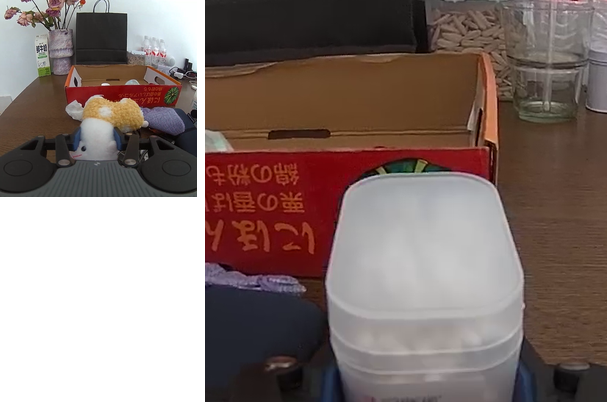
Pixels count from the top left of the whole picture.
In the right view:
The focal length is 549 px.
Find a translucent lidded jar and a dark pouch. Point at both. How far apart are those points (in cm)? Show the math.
Translucent lidded jar: at (426, 305), depth: about 9.7 cm
Dark pouch: at (222, 334), depth: about 16.8 cm
Gap across the image: about 7.2 cm
Depth gap = 16.8 - 9.7 = 7.1 cm
Total distance = sqrt(gap across the image^2 + depth gap^2) = sqrt(7.2^2 + 7.1^2) = 10.1 cm
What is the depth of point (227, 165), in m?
0.24
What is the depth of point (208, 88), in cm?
46.0
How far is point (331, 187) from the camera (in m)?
0.24
